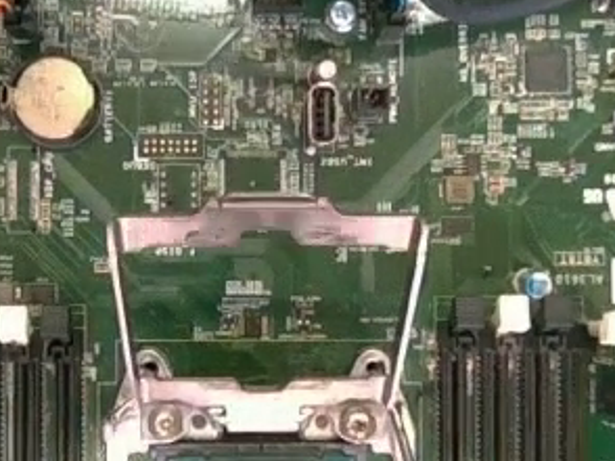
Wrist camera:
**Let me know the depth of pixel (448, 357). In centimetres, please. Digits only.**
20.7

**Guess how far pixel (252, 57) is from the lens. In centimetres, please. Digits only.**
20.8

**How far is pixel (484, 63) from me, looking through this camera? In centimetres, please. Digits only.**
21.3

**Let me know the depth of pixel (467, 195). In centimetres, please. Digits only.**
20.8

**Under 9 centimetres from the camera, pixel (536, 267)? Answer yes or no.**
no

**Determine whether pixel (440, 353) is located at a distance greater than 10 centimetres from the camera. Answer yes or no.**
yes

